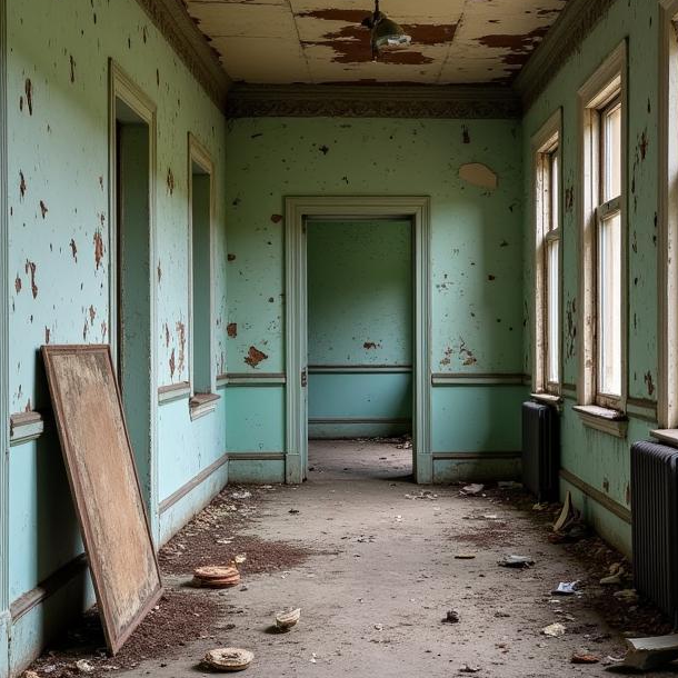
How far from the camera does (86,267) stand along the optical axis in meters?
4.51

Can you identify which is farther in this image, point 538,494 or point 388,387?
point 388,387

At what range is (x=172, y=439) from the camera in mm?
6385

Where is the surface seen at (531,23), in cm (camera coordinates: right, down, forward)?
(129, -211, 657)

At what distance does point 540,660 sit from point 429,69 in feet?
17.2

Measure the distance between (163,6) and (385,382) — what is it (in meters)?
7.23

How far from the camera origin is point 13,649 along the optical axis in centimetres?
359

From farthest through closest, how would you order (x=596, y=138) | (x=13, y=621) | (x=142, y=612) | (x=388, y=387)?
1. (x=388, y=387)
2. (x=596, y=138)
3. (x=142, y=612)
4. (x=13, y=621)

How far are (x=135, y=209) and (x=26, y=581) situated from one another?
99.5 inches

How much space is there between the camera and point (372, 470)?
9.38 metres

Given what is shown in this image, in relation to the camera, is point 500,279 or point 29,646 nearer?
point 29,646

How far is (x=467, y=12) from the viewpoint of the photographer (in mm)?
6358

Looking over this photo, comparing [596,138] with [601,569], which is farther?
[596,138]

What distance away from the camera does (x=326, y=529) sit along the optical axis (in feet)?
21.2

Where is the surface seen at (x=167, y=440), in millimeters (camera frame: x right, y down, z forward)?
(-1050, 624, 6233)

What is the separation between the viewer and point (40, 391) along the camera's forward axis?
3.93 m

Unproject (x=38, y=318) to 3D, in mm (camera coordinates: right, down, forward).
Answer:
(-1143, -80, 3892)

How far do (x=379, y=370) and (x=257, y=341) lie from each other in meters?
4.29

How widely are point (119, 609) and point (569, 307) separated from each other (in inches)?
143

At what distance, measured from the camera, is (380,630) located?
4.18m

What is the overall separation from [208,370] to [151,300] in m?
2.07

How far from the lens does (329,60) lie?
24.7 ft

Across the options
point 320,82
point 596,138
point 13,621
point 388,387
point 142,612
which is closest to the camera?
point 13,621
